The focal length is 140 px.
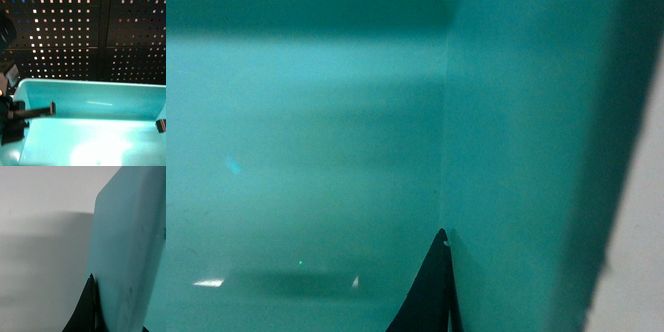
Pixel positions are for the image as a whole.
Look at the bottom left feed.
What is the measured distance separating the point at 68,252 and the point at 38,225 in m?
0.057

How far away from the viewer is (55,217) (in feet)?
0.662

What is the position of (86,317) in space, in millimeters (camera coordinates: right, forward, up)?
(2, 68, -34)

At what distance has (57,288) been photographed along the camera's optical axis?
0.678 ft

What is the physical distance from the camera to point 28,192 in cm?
19.5

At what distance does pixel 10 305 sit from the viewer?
20.1 cm

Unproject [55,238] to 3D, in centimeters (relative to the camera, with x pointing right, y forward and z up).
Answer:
(-3.9, 20.3, 1.4)

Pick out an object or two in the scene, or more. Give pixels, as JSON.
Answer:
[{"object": "glossy wall", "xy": [125, 252]}]

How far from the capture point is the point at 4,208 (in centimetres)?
19.1

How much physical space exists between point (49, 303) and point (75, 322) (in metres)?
0.158

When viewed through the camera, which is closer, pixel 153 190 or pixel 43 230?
pixel 153 190

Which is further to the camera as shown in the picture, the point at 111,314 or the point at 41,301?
the point at 41,301

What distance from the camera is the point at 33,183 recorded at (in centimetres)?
19.4

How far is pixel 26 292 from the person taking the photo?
0.202m

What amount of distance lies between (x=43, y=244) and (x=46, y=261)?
0.082 ft

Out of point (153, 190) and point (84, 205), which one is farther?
point (84, 205)

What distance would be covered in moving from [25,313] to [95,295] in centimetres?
16.6

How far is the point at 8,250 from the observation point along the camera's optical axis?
0.196m
